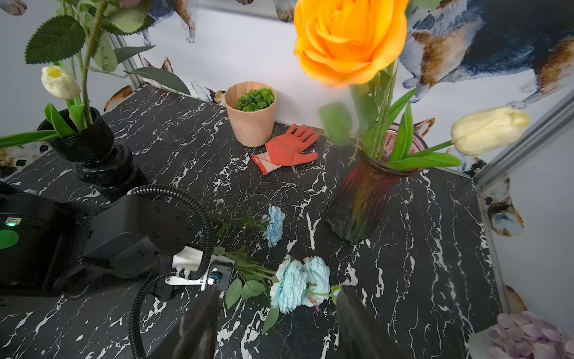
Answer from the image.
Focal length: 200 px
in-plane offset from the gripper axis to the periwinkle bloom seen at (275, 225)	1 cm to the left, then 16 cm down
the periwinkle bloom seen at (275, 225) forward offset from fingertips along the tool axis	25 cm
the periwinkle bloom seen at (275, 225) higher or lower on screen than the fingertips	higher
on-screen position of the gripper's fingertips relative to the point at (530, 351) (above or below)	above
